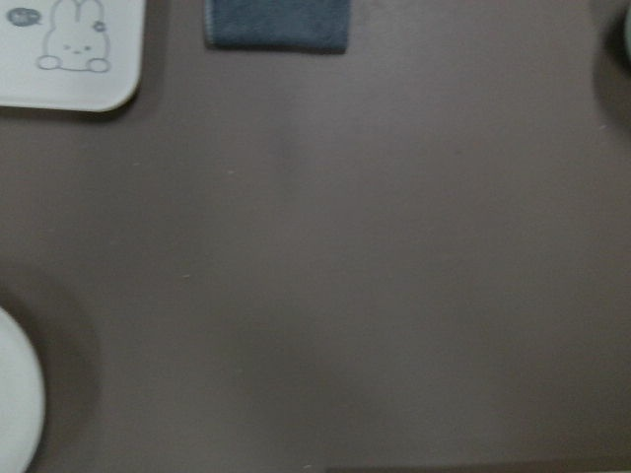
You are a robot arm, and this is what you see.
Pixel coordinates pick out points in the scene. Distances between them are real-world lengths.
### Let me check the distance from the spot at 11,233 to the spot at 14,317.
7.1cm.

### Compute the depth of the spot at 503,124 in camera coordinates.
40.4cm.

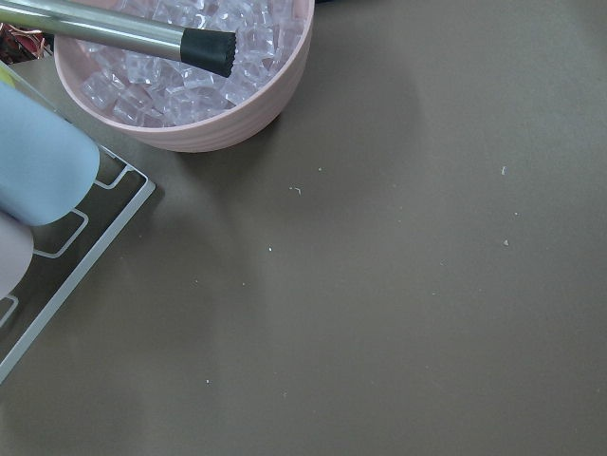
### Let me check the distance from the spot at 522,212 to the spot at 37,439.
40.9cm.

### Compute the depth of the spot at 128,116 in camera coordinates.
34.0cm.

